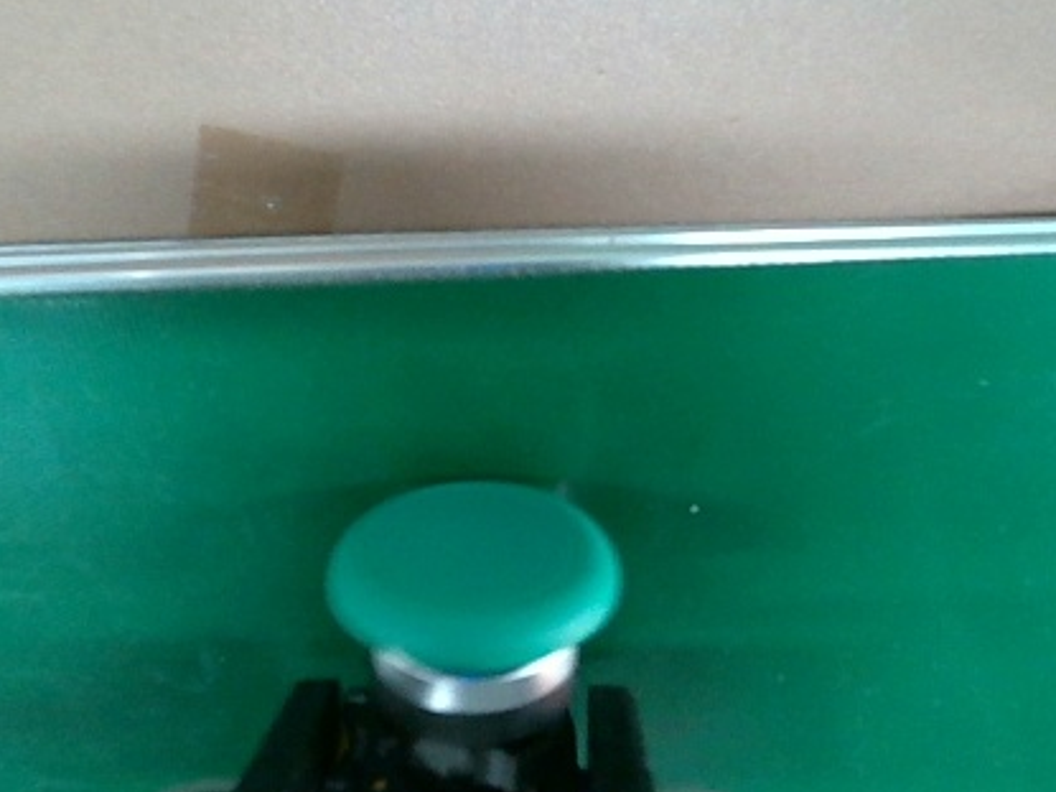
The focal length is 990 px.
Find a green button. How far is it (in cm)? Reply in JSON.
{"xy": [479, 579], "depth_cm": 13.6}
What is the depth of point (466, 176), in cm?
19.9
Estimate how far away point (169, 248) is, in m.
0.145
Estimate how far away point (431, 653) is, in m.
0.130
